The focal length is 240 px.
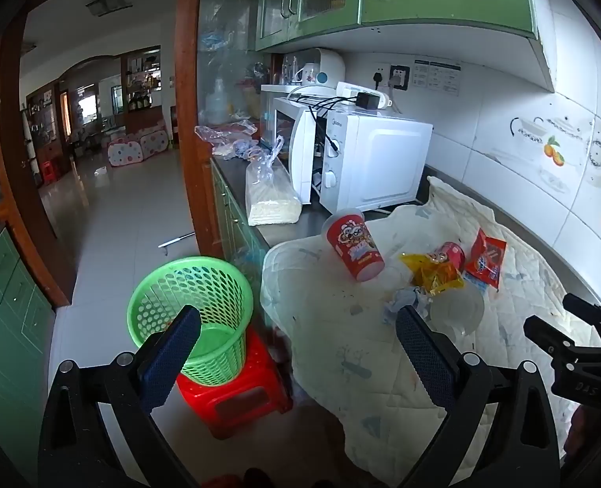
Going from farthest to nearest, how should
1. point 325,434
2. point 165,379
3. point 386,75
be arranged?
point 325,434, point 386,75, point 165,379

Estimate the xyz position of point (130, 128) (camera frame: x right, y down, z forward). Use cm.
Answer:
(-330.3, -221.7, 344.4)

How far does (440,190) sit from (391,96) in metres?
0.390

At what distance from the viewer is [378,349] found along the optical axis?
0.307m

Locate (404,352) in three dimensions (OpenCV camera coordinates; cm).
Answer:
(14.9, 15.8, 30.3)

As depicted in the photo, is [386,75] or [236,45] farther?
[236,45]

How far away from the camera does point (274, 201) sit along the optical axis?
0.520m

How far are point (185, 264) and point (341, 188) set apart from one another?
0.399 metres

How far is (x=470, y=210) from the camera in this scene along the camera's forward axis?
0.502m

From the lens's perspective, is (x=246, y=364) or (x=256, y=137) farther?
(x=256, y=137)

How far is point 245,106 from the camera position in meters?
1.108

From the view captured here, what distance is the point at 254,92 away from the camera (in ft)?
3.568

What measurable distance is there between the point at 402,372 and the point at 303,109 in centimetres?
51.4

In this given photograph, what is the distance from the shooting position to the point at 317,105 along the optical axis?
0.520m

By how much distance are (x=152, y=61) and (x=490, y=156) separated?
5.284 meters

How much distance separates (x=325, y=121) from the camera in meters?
0.492

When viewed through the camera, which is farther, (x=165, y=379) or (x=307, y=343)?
(x=307, y=343)

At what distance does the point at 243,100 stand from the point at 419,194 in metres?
0.977

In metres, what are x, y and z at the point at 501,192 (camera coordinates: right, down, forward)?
(0.525, -0.131, 0.461)

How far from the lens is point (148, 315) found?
0.446 m

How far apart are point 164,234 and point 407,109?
5.981 feet

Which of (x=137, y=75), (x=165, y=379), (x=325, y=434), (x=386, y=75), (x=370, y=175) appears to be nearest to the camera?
(x=165, y=379)

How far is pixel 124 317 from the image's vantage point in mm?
1080
